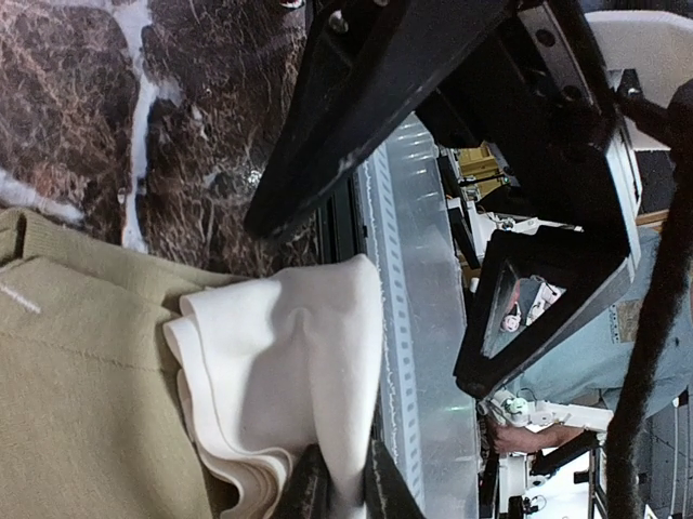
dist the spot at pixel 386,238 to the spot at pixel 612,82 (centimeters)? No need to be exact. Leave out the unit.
18

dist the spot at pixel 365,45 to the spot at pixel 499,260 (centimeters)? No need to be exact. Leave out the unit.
12

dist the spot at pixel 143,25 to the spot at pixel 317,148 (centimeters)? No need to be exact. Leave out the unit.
8

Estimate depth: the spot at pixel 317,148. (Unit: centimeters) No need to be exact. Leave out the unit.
7

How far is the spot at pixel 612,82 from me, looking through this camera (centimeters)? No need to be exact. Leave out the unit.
8

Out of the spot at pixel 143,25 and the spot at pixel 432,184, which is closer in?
spot at pixel 143,25

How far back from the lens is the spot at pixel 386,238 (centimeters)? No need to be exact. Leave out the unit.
25

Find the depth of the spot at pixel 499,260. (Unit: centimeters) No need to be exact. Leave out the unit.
15

